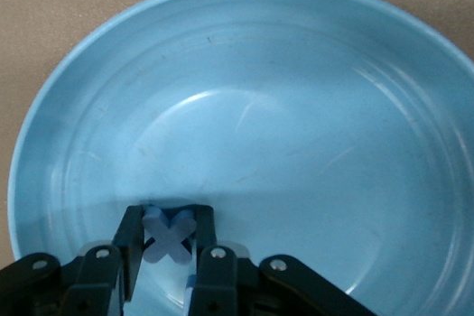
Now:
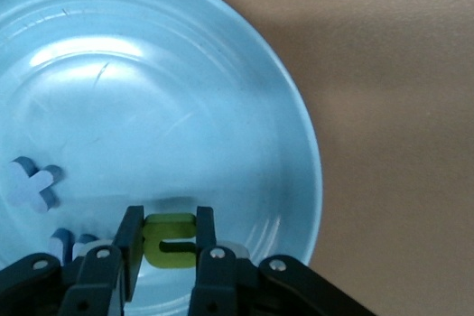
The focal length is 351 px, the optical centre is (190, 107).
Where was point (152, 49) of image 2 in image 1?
[308, 77]
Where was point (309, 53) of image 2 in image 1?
out of view
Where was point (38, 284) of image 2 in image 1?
on the gripper
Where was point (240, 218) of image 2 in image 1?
[406, 262]
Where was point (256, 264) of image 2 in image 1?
on the gripper
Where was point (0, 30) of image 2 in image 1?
[135, 63]
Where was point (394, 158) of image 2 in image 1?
out of view
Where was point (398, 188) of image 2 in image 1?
out of view
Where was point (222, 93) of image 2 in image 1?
[390, 124]
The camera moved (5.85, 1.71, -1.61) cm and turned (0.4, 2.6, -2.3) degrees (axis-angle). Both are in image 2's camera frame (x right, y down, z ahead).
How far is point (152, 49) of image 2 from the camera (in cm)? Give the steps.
In image 1: (308, 77)
Lens distortion: small
Without the rotation = (308, 77) rotated by (-0.4, -2.6, 2.3) degrees = (292, 84)
Disparity in x = 292 - 152 = 140 px
Pixels from centre = 292 - 190 = 102 px
Depth = (focal length * move right - pixels from centre * move ahead) / disparity = (351 * 5.85 - 102 * (-1.61)) / 140 = (2053.35 - (-164.22)) / 140 = 2217.57 / 140 = 15.8 cm
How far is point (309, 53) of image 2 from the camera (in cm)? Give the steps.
In image 1: out of view, so can't triangulate
Depth: about 15.6 cm
